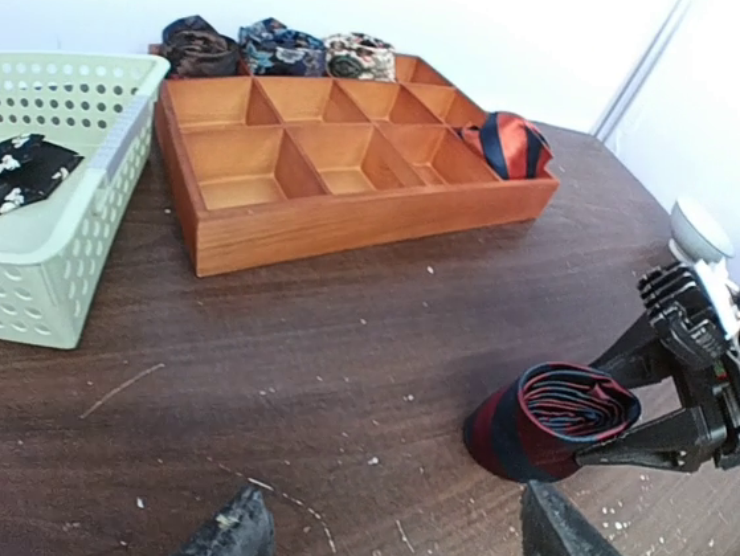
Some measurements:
1. How far from point column 728, row 126 is point column 415, row 270, in inches? Format: JSON
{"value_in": 24.9}
2. depth of point column 415, row 270
(in inches) Format: JSON
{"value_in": 13.0}
3. what is distance between point column 171, row 80 and point column 185, row 69
(in inches) Format: JSON
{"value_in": 0.6}
4. what is distance of point column 240, row 547 to the camera
(in inches) Format: JSON
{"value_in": 3.0}
